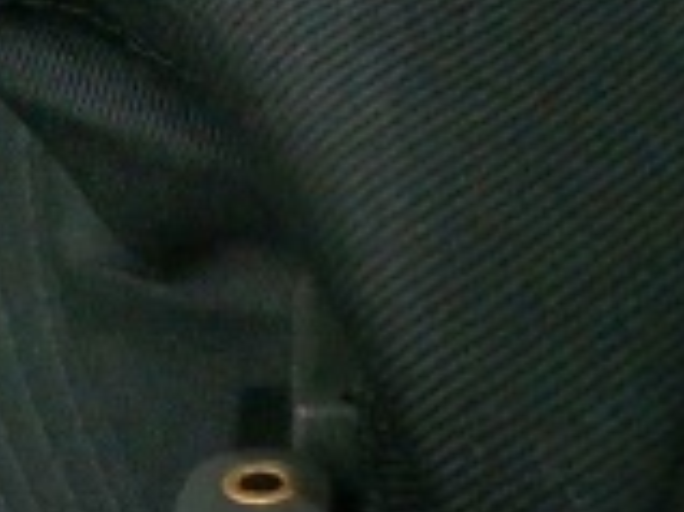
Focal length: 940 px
Depth of pixel (423, 105) from the viewer?
Options: 10.3 cm | 2.4 cm | 3.9 cm | 6.3 cm
Answer: 6.3 cm
Measure the straight-line distance from pixel (393, 359) to pixel (346, 238).
Answer: 0.9 cm
How far into the scene is pixel (428, 329), counting from the camera?
Options: 6.3 cm | 3.8 cm | 2.2 cm
Answer: 6.3 cm
What distance separates pixel (548, 174) from the camera?
Options: 6.2 cm | 29.1 cm | 10.4 cm | 17.4 cm
Answer: 6.2 cm
how far is pixel (613, 221) from pixel (423, 105) in real life
Answer: 1.4 cm
Checking: how far is pixel (621, 496) from pixel (428, 329)?
Answer: 1.7 cm
